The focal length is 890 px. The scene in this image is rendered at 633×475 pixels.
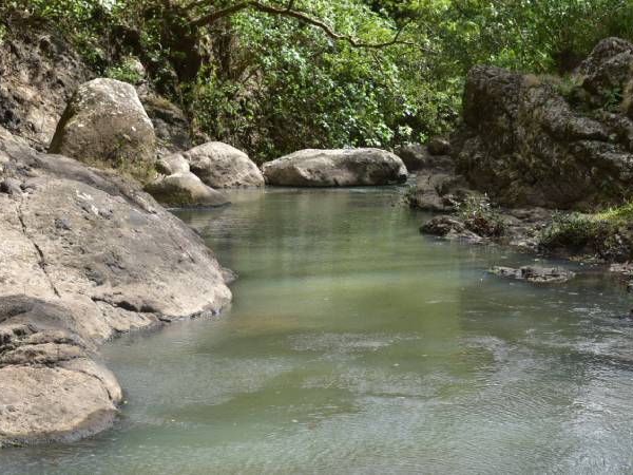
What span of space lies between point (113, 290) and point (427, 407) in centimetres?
290

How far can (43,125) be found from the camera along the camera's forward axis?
16.9 meters

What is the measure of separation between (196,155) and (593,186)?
894 cm

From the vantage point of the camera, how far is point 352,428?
4654 millimetres

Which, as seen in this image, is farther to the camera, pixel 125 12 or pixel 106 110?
pixel 125 12

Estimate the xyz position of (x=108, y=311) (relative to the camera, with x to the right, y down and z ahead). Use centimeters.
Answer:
(-154, 55, 658)

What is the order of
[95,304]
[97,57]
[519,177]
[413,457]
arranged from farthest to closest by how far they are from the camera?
[97,57] > [519,177] > [95,304] > [413,457]

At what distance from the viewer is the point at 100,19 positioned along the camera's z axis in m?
19.8

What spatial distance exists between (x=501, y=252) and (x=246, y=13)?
12.1m

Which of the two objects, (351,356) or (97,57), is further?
(97,57)

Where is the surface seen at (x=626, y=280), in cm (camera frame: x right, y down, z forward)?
(300, 41, 853)

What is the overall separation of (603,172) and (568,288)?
4.24 metres

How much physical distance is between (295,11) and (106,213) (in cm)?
1290

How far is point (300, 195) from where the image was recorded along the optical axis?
56.4 feet

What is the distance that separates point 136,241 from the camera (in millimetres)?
7372

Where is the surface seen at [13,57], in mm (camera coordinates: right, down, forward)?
(-5859, -3475, 17233)

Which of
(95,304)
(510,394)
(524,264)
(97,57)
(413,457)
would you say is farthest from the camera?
(97,57)

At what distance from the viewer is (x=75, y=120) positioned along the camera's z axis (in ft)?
45.8

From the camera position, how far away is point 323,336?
21.2 ft

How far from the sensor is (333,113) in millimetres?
22433

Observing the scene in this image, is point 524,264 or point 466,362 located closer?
point 466,362

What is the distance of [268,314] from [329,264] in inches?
92.2

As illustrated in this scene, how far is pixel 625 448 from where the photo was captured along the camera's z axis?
4.42 m
